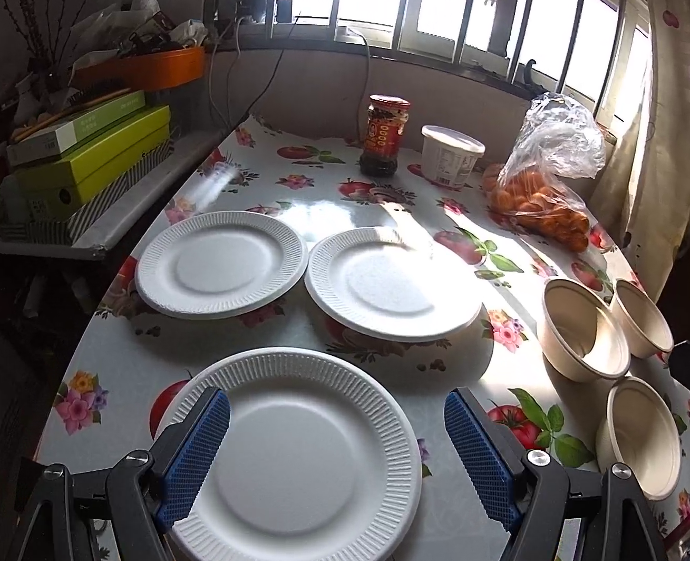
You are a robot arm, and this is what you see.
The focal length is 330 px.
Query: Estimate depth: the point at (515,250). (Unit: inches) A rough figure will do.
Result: It's roughly 17 in from the lens.
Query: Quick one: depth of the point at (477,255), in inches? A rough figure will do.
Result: That's 16 in.
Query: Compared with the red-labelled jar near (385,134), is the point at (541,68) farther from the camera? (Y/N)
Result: Y
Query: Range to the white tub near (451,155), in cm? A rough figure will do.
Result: The white tub near (451,155) sits about 50 cm away.
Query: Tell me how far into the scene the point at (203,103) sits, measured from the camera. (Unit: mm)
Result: The depth is 628 mm.
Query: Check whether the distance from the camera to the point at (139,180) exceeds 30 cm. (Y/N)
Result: Y
